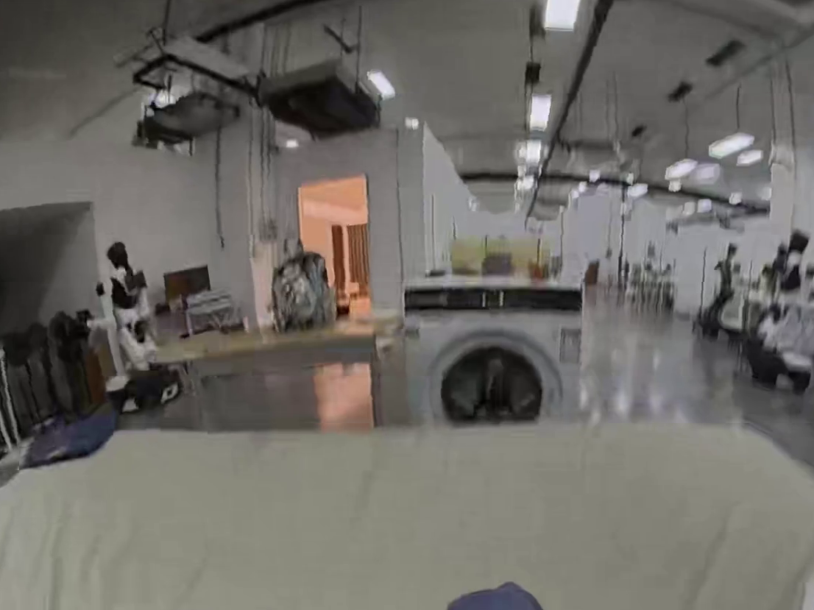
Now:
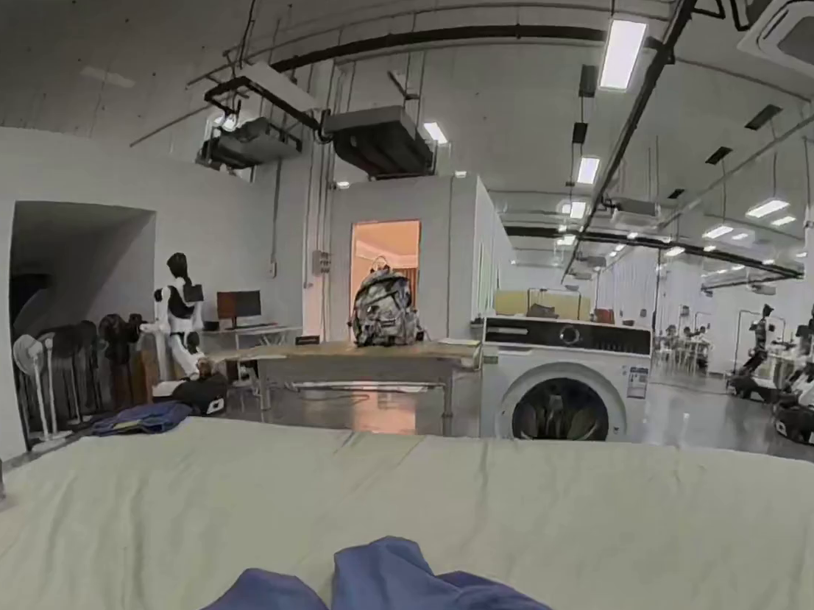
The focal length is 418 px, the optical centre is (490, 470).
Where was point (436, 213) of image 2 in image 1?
[383, 168]
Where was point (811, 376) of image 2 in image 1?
[777, 318]
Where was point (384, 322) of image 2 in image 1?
[300, 304]
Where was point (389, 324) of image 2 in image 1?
[305, 305]
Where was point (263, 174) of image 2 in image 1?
[202, 145]
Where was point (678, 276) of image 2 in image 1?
[643, 214]
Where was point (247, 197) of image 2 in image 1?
[187, 172]
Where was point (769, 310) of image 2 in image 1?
[734, 249]
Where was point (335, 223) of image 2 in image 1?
[279, 187]
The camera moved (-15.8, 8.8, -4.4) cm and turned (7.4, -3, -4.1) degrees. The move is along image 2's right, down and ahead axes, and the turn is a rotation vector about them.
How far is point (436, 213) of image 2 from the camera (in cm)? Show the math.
Match in image 1: (383, 168)
Lens distortion: too large to triangulate
Depth: about 558.8 cm
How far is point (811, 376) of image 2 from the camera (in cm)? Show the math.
Match in image 1: (777, 318)
Lens distortion: too large to triangulate
Depth: about 338.3 cm
